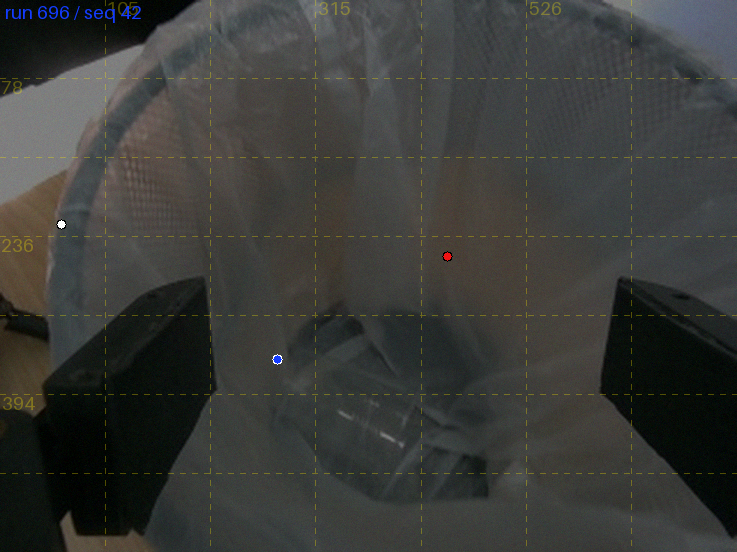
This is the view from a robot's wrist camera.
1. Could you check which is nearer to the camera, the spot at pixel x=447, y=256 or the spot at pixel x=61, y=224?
spot at pixel x=61, y=224
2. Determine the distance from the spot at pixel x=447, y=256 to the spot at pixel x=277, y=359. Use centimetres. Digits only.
13.6
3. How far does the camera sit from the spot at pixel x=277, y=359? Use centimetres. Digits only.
34.6
